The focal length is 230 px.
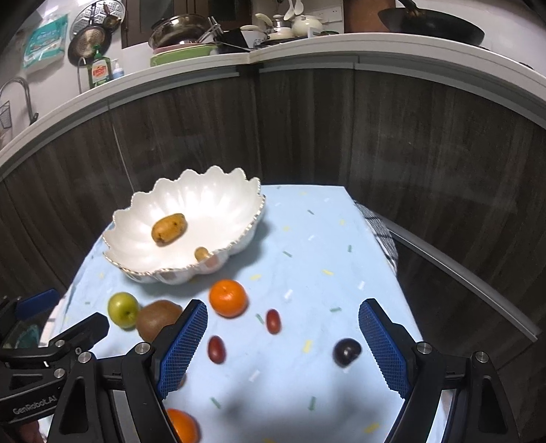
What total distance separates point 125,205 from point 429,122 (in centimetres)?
74.9

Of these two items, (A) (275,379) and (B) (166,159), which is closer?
(A) (275,379)

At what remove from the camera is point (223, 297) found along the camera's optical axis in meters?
0.240

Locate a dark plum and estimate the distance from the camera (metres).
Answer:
(347, 351), 0.181 metres

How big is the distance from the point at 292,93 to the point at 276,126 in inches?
5.17

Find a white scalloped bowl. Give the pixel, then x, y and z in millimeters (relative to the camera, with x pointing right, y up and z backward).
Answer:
(239, 193), at (-62, 53, -412)

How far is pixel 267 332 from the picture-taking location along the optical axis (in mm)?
231

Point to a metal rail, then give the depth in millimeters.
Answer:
(463, 280), 318 millimeters

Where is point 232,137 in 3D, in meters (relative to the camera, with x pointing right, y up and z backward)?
(-0.129, 0.271, -0.683)

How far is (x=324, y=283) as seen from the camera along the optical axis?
27.7 centimetres

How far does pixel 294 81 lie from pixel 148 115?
38.9 centimetres

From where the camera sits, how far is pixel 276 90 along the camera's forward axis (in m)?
0.559

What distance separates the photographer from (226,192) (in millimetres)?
433

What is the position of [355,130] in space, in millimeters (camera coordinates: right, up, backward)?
(168, 191, -420)

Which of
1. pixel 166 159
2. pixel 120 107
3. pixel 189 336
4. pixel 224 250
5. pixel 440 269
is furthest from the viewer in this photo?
pixel 166 159

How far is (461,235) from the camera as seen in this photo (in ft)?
0.990

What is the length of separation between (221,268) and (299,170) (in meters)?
0.406

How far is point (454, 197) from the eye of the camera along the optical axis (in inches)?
11.57

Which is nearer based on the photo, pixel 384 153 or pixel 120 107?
pixel 384 153

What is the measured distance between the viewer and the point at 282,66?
1.627ft
